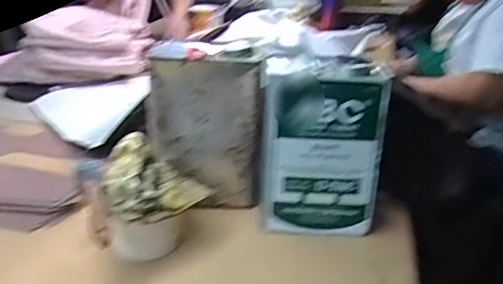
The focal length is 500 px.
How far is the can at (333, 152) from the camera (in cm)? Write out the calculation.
Opposite edges: (327, 70), (327, 233)
Actual size ~ 22.3 cm
Size in pixels = 233 - 70 = 163 px
Depth = focal length * actual size / size in pixels = 500 * 22.3 / 163 = 68.4 cm
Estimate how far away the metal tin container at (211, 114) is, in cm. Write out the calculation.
Opposite edges: (207, 55), (206, 206)
Actual size ~ 22.4 cm
Size in pixels = sqrt((207 - 206)**2 + (206 - 55)**2) = 151 px
Depth = focal length * actual size / size in pixels = 500 * 22.4 / 151 = 74.2 cm
